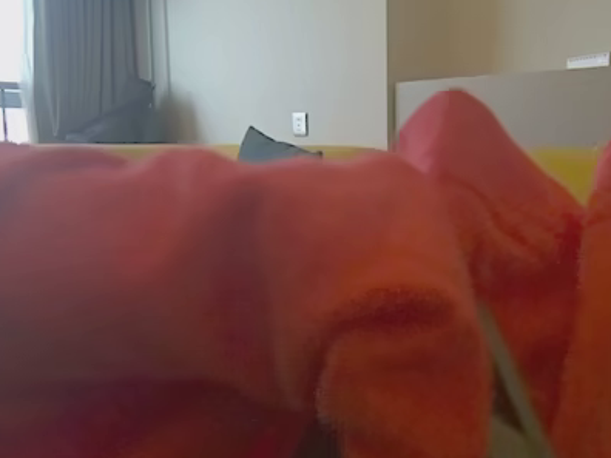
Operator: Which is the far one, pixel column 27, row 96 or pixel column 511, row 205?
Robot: pixel column 27, row 96
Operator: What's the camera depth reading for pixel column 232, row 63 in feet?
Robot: 9.7
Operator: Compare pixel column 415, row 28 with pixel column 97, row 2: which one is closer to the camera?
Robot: pixel column 415, row 28
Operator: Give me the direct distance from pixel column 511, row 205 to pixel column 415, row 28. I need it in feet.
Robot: 7.5
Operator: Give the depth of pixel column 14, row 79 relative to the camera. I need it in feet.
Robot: 11.5
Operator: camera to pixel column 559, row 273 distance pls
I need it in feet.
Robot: 0.4
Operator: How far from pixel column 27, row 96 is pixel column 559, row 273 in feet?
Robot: 11.8
